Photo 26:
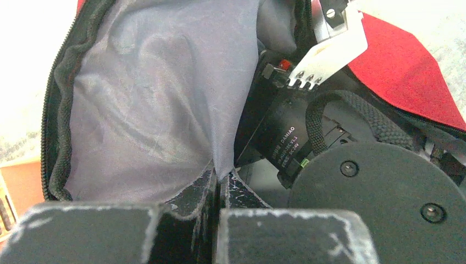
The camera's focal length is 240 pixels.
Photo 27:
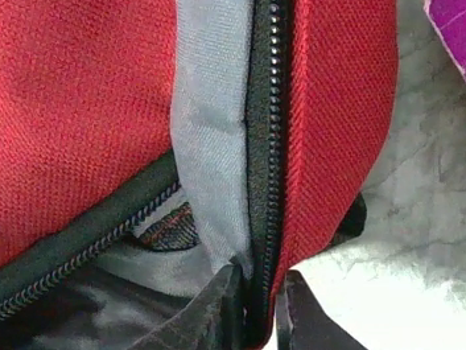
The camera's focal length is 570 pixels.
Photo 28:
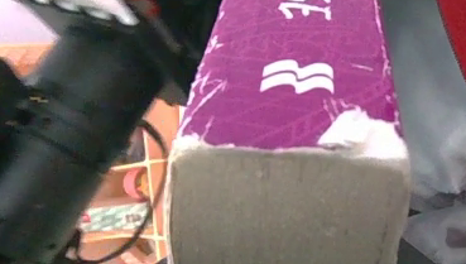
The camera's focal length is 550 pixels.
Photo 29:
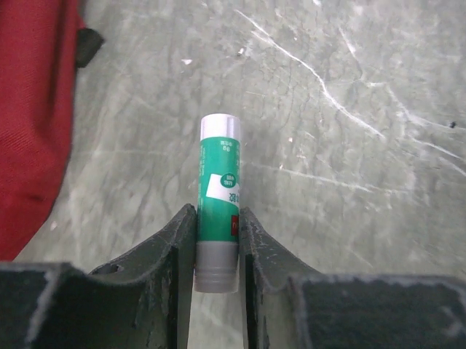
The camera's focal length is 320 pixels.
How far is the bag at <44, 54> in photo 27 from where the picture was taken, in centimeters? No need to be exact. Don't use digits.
thirteen centimetres
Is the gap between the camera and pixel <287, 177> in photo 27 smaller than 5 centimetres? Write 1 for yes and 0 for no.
0
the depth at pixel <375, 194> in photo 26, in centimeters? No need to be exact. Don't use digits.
eight centimetres
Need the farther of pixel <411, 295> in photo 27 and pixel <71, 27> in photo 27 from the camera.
pixel <411, 295> in photo 27
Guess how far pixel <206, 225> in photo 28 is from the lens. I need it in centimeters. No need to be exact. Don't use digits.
seven centimetres
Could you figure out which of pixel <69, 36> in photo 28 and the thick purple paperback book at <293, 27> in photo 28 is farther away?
pixel <69, 36> in photo 28
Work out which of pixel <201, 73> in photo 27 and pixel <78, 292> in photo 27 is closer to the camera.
pixel <201, 73> in photo 27
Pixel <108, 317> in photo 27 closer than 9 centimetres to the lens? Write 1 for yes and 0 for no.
0
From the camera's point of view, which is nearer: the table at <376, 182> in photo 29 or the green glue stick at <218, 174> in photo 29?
the green glue stick
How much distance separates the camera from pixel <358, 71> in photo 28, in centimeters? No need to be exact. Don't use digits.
seven centimetres
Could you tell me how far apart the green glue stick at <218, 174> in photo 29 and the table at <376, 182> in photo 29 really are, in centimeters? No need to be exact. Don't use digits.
ten centimetres
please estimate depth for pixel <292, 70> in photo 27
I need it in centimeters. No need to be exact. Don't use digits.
eleven centimetres
